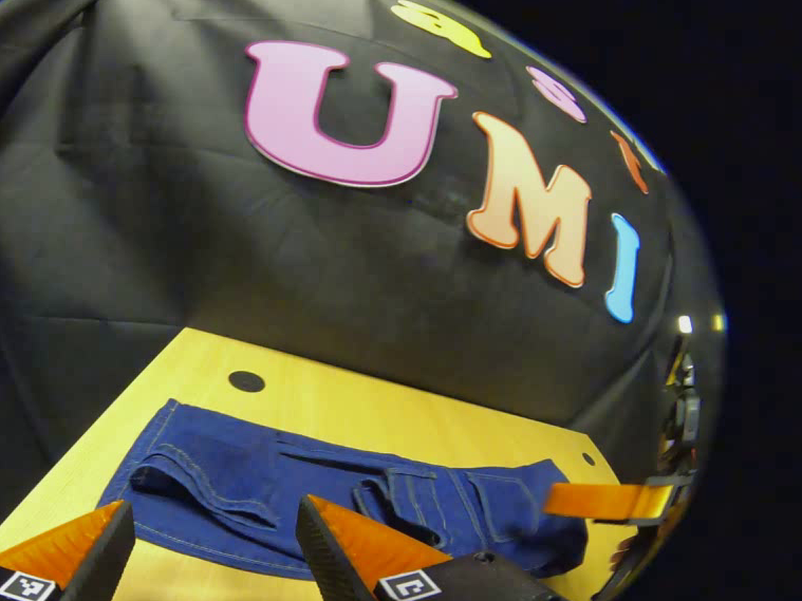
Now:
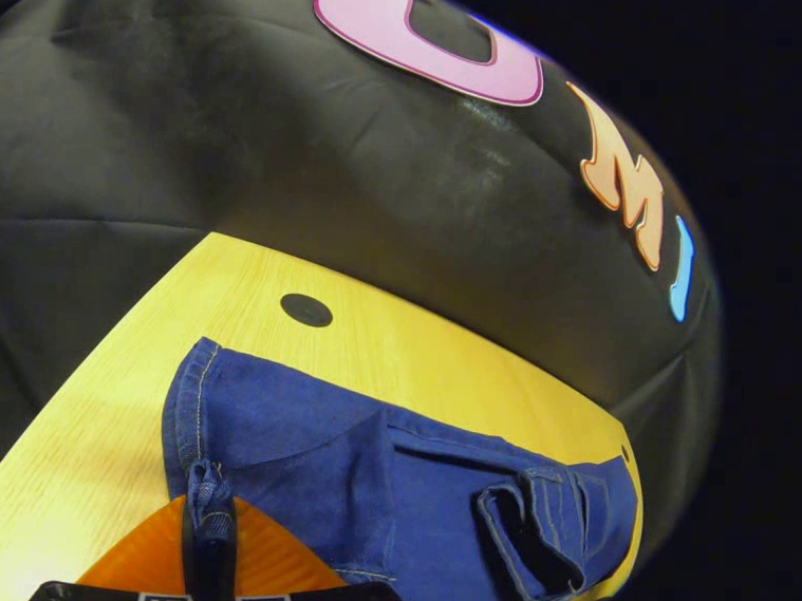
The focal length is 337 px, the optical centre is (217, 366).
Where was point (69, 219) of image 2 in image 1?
[81, 319]
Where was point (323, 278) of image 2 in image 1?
[266, 357]
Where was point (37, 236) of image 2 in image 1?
[57, 330]
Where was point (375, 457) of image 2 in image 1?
[269, 463]
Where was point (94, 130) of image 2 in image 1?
[95, 252]
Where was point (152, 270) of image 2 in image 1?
[143, 357]
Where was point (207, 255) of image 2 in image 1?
[180, 346]
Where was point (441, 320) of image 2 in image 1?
[367, 377]
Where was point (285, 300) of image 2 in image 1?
[232, 376]
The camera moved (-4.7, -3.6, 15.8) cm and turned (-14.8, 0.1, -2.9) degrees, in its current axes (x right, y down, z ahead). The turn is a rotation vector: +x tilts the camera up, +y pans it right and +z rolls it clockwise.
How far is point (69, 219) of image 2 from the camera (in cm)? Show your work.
In image 1: (81, 319)
Lens distortion: too large to triangulate
Estimated depth ≈ 37.5 cm
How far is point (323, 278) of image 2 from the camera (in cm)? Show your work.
In image 1: (266, 357)
Lens distortion: too large to triangulate
Estimated depth ≈ 40.0 cm
